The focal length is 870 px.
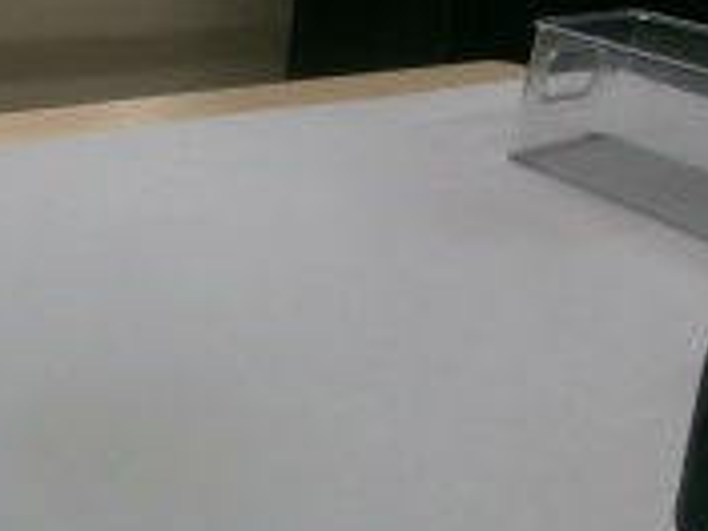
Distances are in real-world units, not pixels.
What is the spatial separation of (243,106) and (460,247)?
0.246 m

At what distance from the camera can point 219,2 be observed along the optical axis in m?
1.805

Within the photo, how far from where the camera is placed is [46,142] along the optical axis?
41.7 centimetres

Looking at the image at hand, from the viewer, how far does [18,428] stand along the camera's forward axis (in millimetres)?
228

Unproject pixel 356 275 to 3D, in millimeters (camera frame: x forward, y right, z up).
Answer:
(348, -1, -4)

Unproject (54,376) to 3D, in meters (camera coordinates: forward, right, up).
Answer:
(0.252, -0.091, -0.033)

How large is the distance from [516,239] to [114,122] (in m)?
0.258

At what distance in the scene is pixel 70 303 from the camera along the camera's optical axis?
0.955 ft

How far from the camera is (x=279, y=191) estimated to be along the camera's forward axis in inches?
16.30

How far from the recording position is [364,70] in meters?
1.613

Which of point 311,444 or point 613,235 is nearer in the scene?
point 311,444

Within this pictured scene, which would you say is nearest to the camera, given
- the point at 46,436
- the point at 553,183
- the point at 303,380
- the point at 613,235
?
the point at 46,436

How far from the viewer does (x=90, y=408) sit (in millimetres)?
243

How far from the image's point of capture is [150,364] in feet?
0.879

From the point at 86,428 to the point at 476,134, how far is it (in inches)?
13.97

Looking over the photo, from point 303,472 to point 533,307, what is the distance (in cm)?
14.5

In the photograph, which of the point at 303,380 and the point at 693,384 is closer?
the point at 303,380

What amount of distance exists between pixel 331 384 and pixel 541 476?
0.219ft

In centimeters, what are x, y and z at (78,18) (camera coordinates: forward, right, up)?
(158.3, -51.1, 46.2)

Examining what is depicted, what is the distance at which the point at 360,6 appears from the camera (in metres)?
1.546

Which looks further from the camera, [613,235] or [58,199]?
[613,235]

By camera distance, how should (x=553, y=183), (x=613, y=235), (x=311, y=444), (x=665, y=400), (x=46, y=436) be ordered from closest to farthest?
(x=46, y=436), (x=311, y=444), (x=665, y=400), (x=613, y=235), (x=553, y=183)

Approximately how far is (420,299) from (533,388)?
60 mm
